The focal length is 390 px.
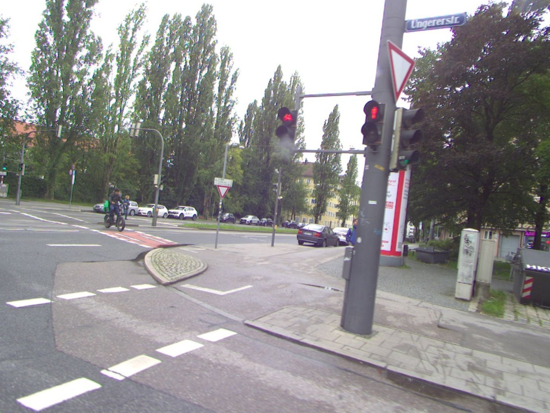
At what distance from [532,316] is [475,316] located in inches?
64.6

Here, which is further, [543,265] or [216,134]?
[216,134]

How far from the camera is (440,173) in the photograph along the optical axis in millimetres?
18377

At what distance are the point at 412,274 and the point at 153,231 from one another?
11.8m

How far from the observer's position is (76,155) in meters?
43.9

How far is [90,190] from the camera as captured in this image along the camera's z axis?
151 ft

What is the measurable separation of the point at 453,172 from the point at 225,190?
34.4 ft

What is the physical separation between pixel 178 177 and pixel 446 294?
51.5m

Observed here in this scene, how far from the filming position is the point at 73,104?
3788cm

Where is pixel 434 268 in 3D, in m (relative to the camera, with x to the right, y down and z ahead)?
(6.70, 2.52, 16.66)

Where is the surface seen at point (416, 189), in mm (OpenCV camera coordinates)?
(7852, -889, 22090)

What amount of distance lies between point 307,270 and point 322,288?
110 inches

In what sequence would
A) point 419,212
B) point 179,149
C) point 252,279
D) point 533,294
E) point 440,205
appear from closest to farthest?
point 252,279 → point 533,294 → point 440,205 → point 419,212 → point 179,149

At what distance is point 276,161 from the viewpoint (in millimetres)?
72651

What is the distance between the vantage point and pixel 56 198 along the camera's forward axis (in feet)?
136

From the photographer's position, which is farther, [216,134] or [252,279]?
[216,134]

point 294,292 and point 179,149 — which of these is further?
point 179,149

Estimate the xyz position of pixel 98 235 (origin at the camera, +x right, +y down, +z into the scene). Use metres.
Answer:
(-6.34, 1.02, 13.82)

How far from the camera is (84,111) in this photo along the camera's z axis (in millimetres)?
39483

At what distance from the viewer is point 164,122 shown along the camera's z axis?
170 feet

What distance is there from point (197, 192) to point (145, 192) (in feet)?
27.9

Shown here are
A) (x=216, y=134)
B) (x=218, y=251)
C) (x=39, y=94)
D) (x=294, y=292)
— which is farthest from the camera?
(x=216, y=134)

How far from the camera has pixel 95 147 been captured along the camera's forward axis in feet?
158
